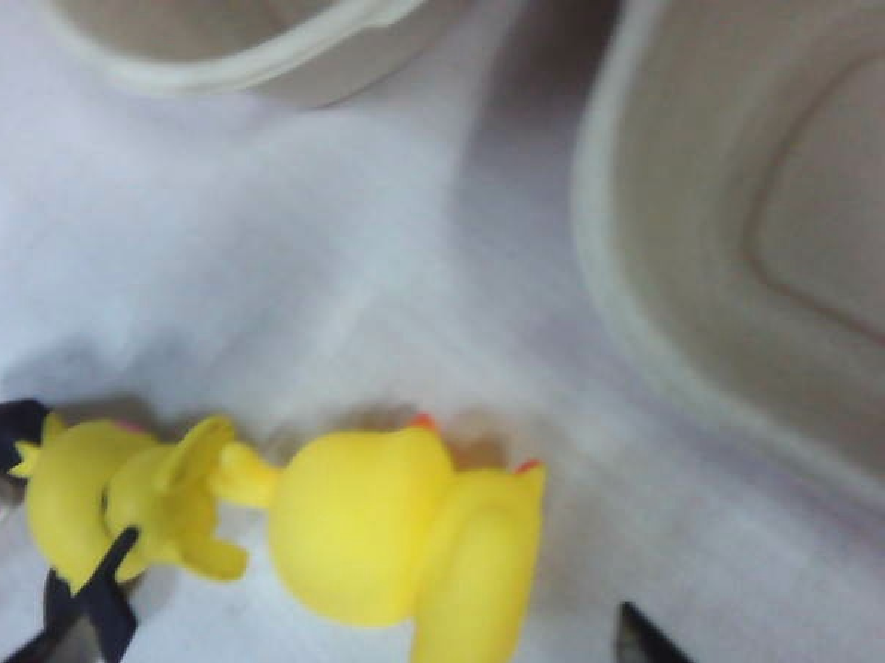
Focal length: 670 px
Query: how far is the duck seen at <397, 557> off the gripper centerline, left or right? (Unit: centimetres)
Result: right 0.5 cm
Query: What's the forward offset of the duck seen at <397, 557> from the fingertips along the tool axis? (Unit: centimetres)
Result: 1.7 cm
